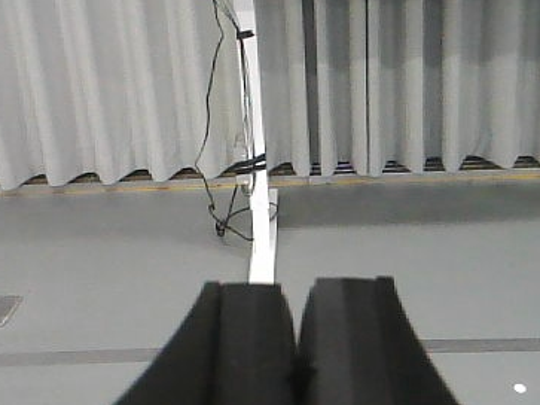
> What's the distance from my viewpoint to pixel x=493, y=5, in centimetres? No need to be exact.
The range from the camera to pixel x=493, y=5 is 205 cm.
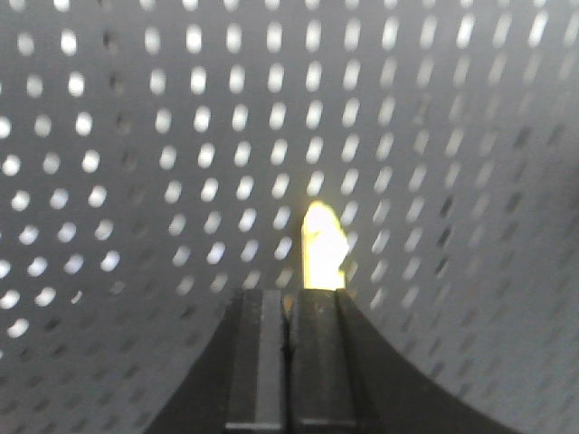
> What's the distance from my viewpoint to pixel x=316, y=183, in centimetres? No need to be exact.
The range from the camera to pixel x=316, y=183 is 21 cm.
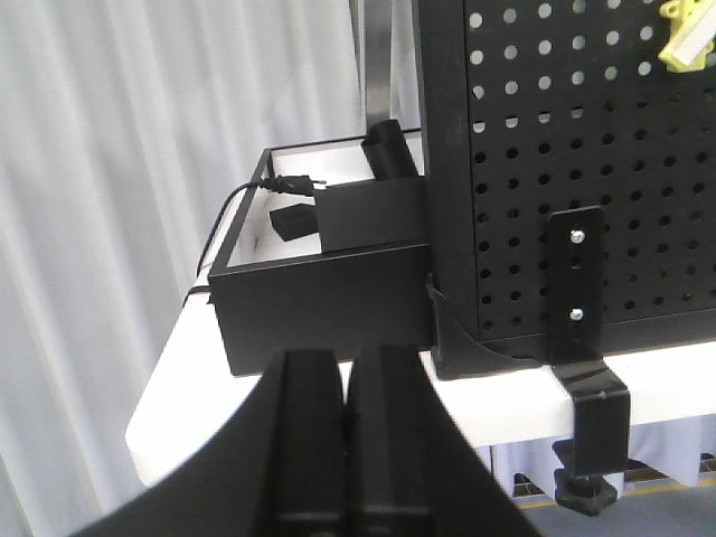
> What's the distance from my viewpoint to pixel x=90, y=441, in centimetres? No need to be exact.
The range from the camera to pixel x=90, y=441 is 115 cm.
